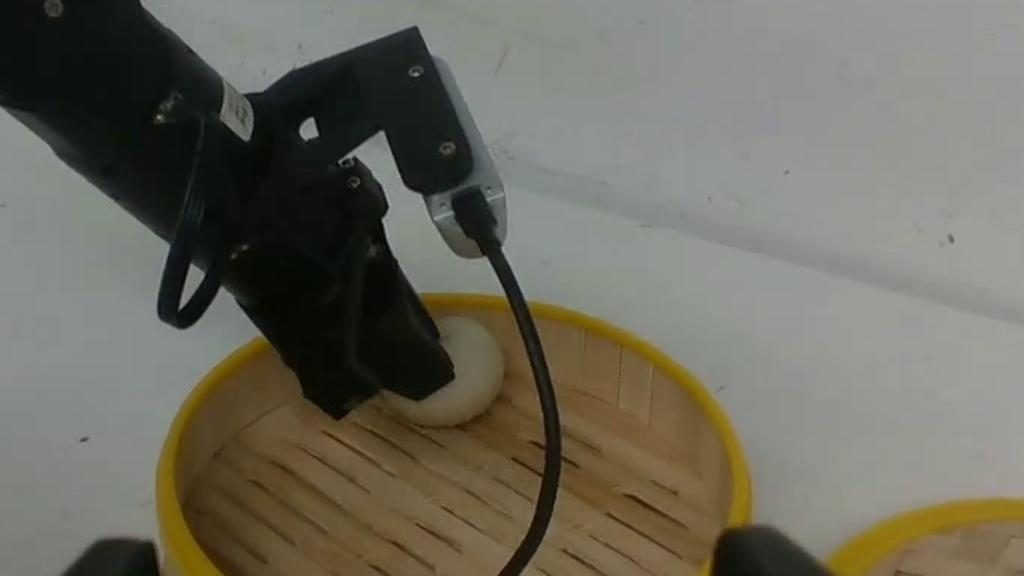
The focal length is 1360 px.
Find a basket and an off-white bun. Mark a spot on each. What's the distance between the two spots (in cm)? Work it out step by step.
Basket: at (344, 521), depth ~ 55.6 cm
Off-white bun: at (450, 408), depth ~ 59.4 cm
Difference across the image ~ 6.2 cm
Depth difference = 59.4 - 55.6 = 3.8 cm
Distance = sqrt(difference across the image**2 + depth difference**2) = sqrt(6.2**2 + 3.8**2) = 7.3 cm
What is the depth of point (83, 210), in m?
0.86
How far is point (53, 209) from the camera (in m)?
0.86
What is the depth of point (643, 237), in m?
0.82
